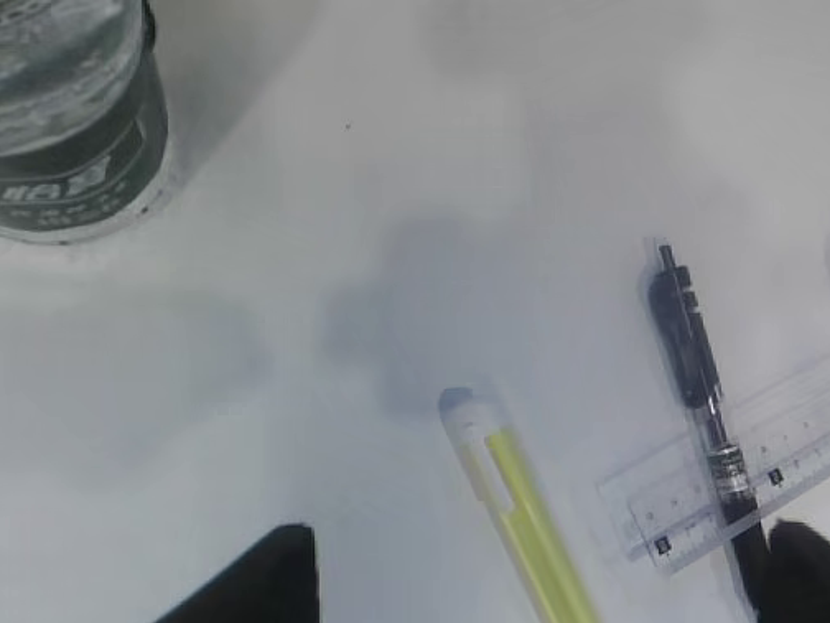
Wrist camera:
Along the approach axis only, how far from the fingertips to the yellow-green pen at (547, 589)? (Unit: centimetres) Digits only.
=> 11.4
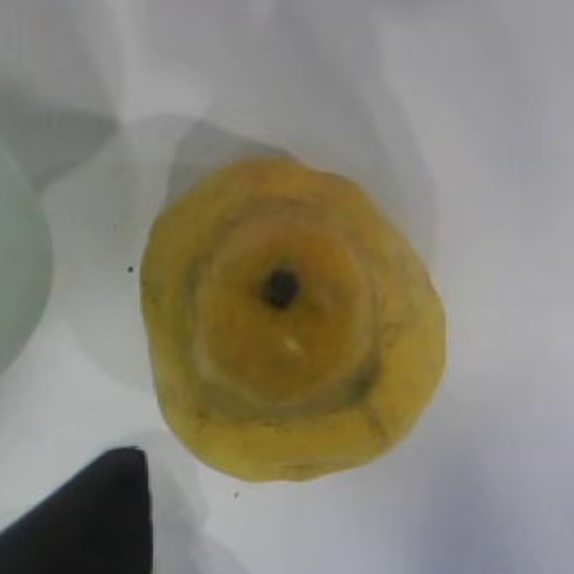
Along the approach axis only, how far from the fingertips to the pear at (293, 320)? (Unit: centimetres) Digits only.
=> 2.4
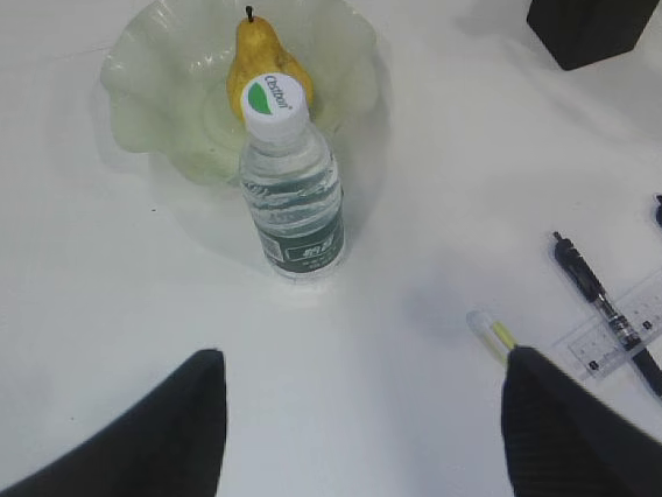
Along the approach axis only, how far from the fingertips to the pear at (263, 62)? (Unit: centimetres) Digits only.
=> 35.1
